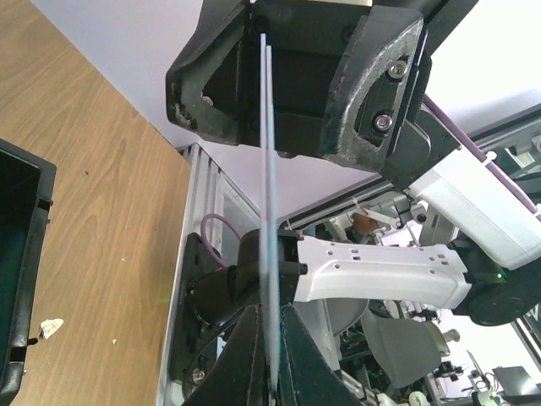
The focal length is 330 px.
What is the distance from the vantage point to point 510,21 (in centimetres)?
48.4

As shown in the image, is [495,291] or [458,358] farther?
[458,358]

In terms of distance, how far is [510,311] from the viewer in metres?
0.351

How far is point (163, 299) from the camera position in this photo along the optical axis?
38.4cm

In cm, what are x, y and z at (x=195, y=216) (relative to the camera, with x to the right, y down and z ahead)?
(-11.5, 1.6, 51.8)

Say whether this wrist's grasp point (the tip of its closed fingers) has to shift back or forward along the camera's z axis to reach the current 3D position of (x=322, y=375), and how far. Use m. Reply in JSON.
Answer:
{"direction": "back", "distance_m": 0.038}

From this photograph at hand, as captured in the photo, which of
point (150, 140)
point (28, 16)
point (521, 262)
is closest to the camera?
point (521, 262)

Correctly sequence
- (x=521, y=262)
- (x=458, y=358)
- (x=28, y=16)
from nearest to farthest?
1. (x=521, y=262)
2. (x=28, y=16)
3. (x=458, y=358)

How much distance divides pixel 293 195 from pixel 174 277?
0.379 meters

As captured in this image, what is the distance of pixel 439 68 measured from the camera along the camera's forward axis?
0.531 m

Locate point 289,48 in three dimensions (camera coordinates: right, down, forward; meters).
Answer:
(0.009, -0.070, 0.147)

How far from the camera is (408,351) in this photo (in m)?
1.612

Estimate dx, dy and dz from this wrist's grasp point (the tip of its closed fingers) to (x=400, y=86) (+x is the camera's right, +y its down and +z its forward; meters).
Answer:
(0.049, -0.080, 0.031)

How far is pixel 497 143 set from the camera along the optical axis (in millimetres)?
621

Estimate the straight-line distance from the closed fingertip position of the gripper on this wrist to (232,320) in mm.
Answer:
310

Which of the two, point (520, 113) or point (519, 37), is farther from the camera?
point (520, 113)

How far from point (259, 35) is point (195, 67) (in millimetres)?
59

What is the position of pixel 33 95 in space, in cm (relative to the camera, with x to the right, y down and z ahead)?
(-24.0, -11.3, 33.4)

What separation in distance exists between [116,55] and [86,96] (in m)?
0.112

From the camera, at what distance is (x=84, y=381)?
26.5cm

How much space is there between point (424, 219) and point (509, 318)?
51.4 centimetres

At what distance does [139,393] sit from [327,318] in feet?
2.218

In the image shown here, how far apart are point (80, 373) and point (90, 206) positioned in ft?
0.520

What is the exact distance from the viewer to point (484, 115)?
0.613 meters

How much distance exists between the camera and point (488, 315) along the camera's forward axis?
14.14 inches

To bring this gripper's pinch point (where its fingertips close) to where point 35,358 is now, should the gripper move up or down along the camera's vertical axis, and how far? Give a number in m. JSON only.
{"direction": "down", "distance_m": 0.077}

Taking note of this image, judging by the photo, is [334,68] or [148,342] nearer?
[334,68]
